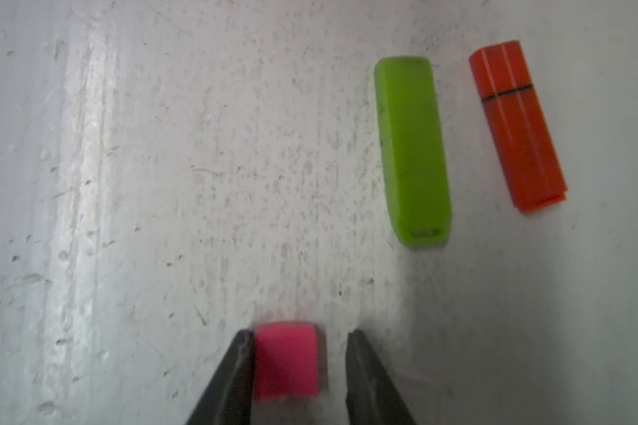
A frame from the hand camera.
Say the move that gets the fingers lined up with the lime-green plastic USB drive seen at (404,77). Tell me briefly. Correction is 33 mm to the right and 65 mm up.
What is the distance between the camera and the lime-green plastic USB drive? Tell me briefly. Approximately 106 mm.
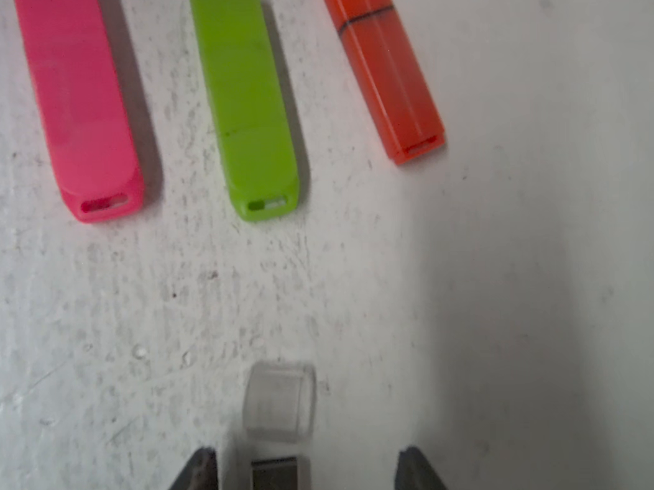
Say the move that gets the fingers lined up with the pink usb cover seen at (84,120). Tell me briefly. Correction is 53 mm to the left and 66 mm up.
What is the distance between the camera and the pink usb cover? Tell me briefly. Approximately 98 mm.
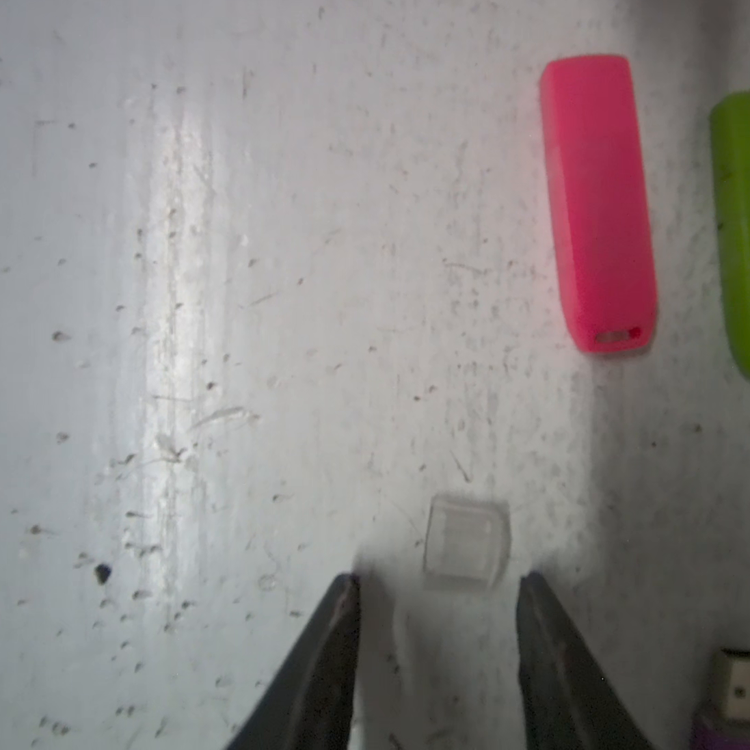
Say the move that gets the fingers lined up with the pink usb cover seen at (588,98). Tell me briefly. Correction is 30 mm to the right and 86 mm up.
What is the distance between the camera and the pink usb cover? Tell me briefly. Approximately 96 mm.
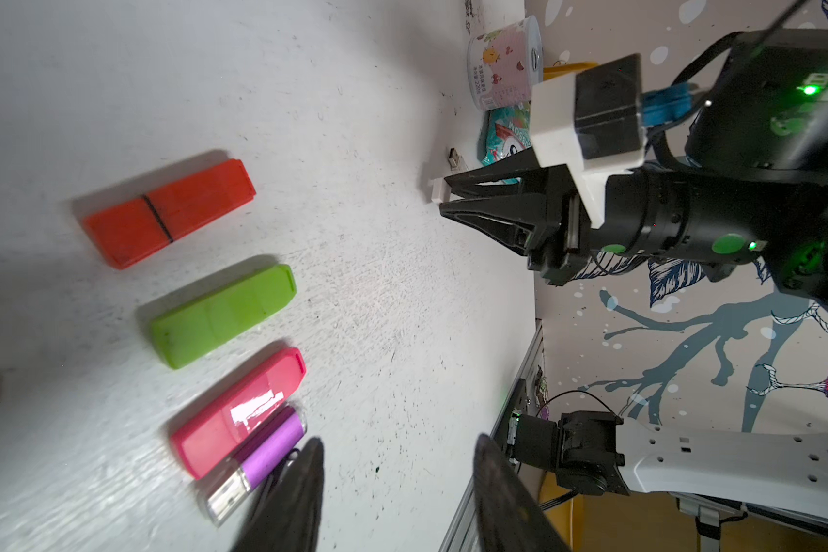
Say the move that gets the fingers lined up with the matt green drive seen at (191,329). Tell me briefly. Correction is 74 mm to the left and 16 mm up.
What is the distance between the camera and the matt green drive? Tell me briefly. Approximately 117 mm.
